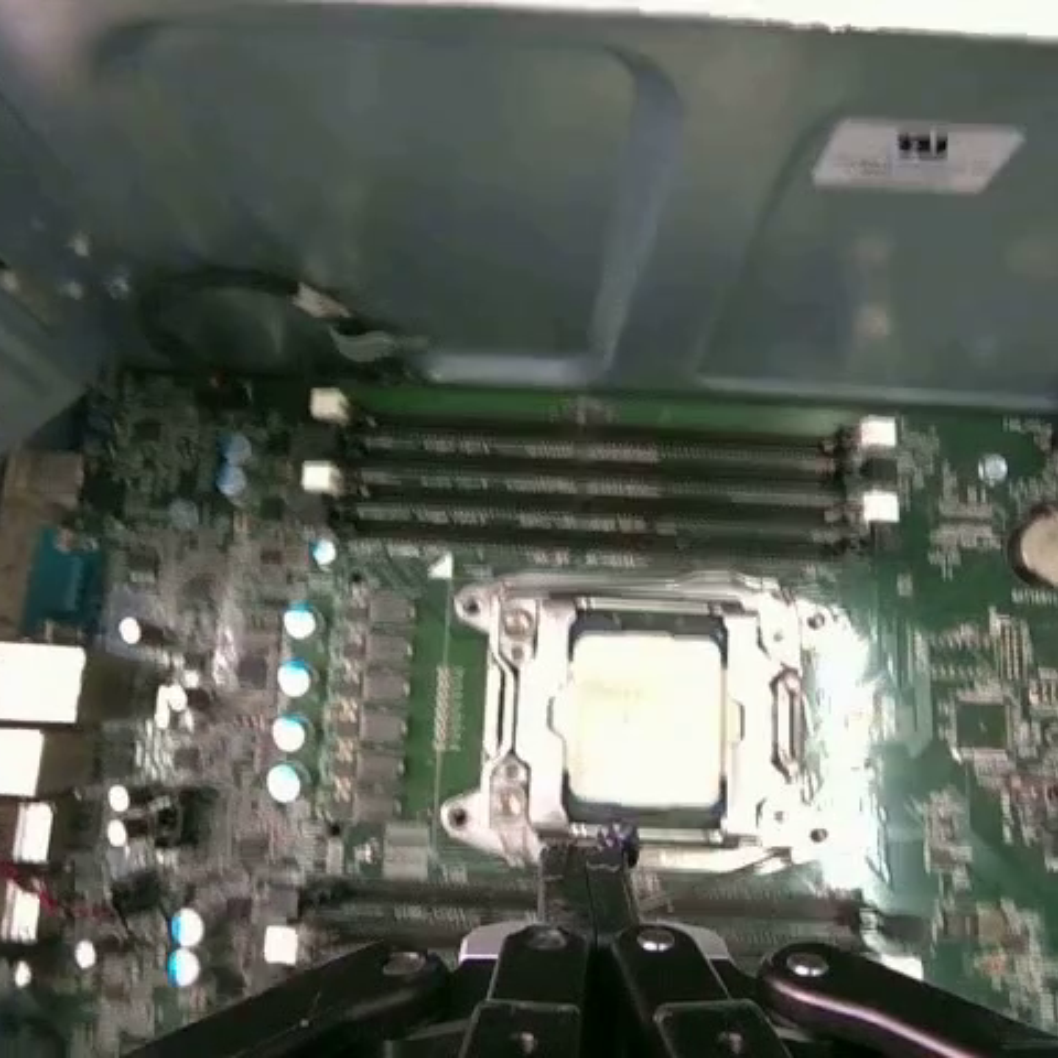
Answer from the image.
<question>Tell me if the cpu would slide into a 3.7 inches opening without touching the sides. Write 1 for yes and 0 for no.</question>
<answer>1</answer>
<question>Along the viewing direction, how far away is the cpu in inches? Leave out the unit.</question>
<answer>9.0</answer>
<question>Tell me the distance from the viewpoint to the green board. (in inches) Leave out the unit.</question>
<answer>9.4</answer>
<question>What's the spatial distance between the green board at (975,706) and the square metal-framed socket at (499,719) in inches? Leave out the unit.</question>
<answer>5.1</answer>
